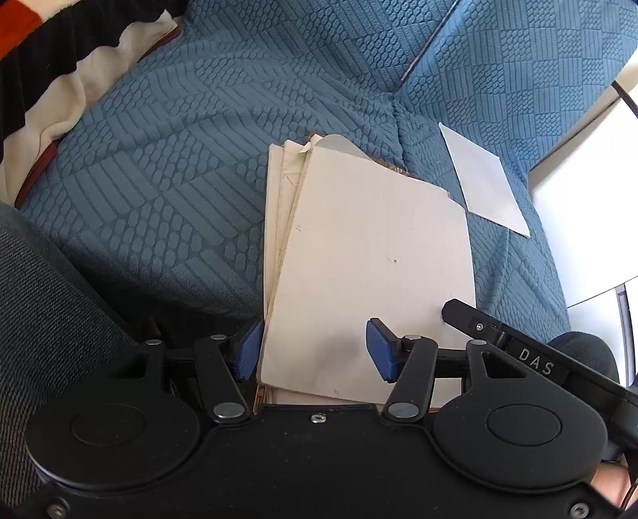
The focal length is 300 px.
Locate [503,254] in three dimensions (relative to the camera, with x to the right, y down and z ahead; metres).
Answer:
(0.253, -0.003, 0.352)

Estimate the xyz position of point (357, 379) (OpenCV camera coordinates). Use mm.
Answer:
(22, 72, 162)

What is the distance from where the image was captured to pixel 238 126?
0.871 ft

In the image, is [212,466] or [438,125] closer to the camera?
[212,466]

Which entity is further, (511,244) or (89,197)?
(511,244)

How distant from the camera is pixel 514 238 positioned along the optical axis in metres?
0.388

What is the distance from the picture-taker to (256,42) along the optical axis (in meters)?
0.344

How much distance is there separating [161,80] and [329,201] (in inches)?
9.68

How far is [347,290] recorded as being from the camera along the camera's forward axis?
0.615ft

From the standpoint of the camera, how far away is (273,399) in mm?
143

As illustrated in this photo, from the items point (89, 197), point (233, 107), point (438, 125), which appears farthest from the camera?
point (438, 125)

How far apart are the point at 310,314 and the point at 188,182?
0.148 meters

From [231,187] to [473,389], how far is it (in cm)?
22.6

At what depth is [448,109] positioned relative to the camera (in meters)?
0.432

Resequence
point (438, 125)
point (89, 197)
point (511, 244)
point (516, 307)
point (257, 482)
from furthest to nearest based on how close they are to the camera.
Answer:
point (438, 125), point (511, 244), point (516, 307), point (89, 197), point (257, 482)

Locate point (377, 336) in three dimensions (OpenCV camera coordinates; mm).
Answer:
(25, 34, 121)

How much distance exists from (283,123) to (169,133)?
11.9 cm

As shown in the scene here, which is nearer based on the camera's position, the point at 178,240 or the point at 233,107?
the point at 178,240

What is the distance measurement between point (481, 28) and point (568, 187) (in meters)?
0.453

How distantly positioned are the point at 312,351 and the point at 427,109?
441 millimetres

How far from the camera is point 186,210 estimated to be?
0.697 feet

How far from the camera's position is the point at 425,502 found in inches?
1.34

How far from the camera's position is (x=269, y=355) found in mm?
150
